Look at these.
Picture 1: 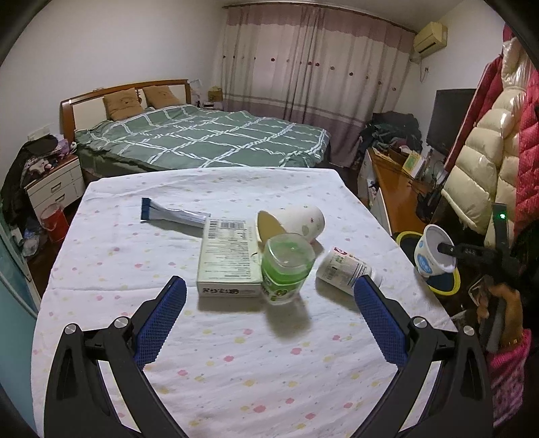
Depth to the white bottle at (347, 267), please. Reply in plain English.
It's about 23.9 cm away.

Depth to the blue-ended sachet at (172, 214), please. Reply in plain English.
It's roughly 30.7 cm from the lens.

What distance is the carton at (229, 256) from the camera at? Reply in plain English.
The carton at (229, 256) sits about 24.5 cm away.

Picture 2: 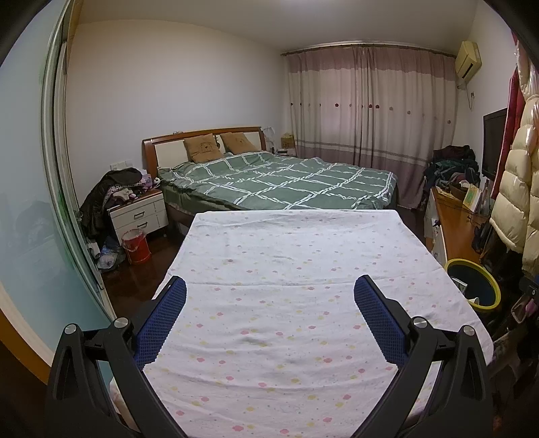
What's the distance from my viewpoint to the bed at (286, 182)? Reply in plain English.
Depth: 165.9 cm.

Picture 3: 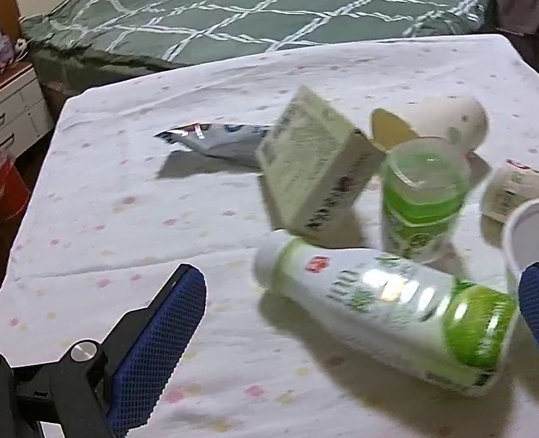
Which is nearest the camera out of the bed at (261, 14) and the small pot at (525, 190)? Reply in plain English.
The small pot, it seems.

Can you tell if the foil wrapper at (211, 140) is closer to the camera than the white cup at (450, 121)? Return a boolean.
false

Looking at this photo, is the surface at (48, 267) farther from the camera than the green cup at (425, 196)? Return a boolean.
true

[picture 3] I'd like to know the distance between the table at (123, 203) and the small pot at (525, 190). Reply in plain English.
Close to 33.0 cm.

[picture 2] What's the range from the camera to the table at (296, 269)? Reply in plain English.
The camera is 38.8 cm from the table at (296, 269).

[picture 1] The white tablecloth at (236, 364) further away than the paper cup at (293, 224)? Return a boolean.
false

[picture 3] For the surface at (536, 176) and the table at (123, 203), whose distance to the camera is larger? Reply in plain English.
I'd go with the table at (123, 203).

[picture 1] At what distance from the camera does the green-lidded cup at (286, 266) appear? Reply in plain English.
The green-lidded cup at (286, 266) sits about 20.1 cm away.

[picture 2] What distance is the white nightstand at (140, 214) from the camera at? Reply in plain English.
I'd say 170.0 cm.

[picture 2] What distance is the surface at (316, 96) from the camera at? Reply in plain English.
It's about 293.2 cm away.

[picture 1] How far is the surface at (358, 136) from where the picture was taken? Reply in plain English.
I'd say 256.8 cm.

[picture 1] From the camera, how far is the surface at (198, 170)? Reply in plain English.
The surface at (198, 170) sits about 43.7 cm away.

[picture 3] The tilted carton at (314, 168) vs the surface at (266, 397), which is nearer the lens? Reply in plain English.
the surface at (266, 397)

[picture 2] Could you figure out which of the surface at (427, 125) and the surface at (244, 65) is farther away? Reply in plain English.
The surface at (244, 65), I'd say.

